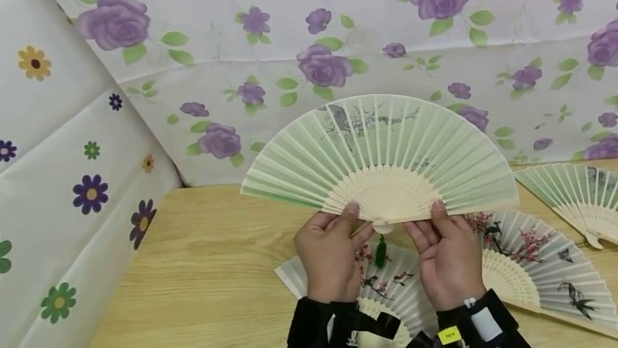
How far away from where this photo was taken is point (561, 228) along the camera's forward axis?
581mm

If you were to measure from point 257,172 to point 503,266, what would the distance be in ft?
1.300

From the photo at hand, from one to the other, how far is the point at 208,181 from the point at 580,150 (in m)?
0.733

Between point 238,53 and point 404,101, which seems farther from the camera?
point 238,53

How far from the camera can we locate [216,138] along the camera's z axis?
0.741 m

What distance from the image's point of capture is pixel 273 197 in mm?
513

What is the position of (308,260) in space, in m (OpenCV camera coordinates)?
(0.001, 0.114, 0.473)

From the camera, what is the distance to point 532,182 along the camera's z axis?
0.657m

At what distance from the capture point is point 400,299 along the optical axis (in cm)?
56.1

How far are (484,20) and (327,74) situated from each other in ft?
0.835

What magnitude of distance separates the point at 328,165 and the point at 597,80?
1.579 ft

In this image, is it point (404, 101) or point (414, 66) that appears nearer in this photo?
point (404, 101)

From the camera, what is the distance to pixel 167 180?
812 millimetres

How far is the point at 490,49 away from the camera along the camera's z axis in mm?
538

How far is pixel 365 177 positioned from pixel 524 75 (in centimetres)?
32.3

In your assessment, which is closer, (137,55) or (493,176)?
(493,176)

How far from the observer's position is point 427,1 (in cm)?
49.7

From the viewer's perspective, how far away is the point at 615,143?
2.105ft

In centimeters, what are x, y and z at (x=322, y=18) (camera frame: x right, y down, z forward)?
(1.8, -24.4, 53.8)

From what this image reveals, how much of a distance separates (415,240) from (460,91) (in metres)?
0.296

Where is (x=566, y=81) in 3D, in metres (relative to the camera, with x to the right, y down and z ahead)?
(0.423, -0.170, 0.558)
